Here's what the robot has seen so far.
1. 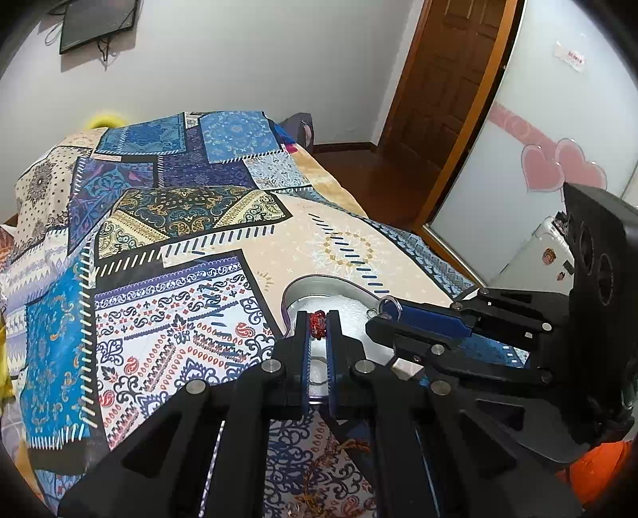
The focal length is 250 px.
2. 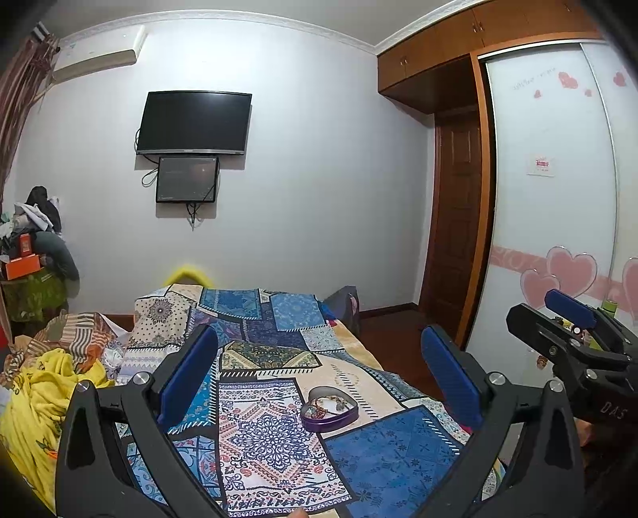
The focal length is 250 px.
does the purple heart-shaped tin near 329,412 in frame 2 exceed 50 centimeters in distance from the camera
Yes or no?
No
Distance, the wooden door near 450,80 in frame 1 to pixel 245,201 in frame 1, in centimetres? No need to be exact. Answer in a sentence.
The actual distance between the wooden door near 450,80 in frame 1 and pixel 245,201 in frame 1 is close to 183 centimeters.
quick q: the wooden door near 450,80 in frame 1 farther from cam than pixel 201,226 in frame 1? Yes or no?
Yes
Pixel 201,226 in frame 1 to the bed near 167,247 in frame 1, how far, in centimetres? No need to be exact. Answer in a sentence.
The 3D distance between pixel 201,226 in frame 1 and the bed near 167,247 in frame 1 comes to 5 centimeters.
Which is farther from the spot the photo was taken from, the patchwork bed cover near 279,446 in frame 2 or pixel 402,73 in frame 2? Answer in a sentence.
Between pixel 402,73 in frame 2 and the patchwork bed cover near 279,446 in frame 2, the one that lies farther from the camera is pixel 402,73 in frame 2.
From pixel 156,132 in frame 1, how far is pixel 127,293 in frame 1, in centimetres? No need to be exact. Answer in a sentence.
The estimated distance from pixel 127,293 in frame 1 to pixel 156,132 in frame 1 is 58 centimeters.
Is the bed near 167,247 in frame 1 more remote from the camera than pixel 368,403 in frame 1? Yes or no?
Yes
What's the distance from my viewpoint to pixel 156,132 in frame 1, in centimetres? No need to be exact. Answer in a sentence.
From where the picture was taken, pixel 156,132 in frame 1 is about 51 centimeters away.
